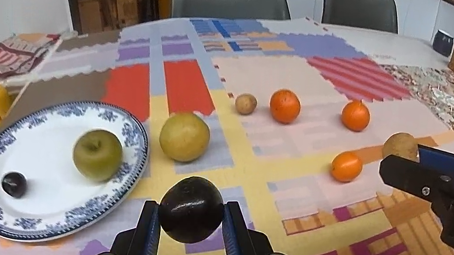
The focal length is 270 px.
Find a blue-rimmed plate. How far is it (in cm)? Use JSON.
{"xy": [123, 185], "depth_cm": 23.9}
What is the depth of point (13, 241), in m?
0.201
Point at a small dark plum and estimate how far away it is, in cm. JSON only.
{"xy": [13, 183], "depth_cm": 22.6}
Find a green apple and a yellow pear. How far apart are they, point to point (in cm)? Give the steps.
Green apple: at (98, 155), depth ~ 23.0 cm
Yellow pear: at (184, 136), depth ~ 25.6 cm
Difference in the image plane ~ 7.7 cm
Depth difference = 25.6 - 23.0 = 2.6 cm
Total distance = sqrt(difference in the image plane**2 + depth difference**2) = sqrt(7.7**2 + 2.6**2) = 8.1 cm
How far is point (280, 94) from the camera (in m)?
0.312
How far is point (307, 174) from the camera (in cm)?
26.1
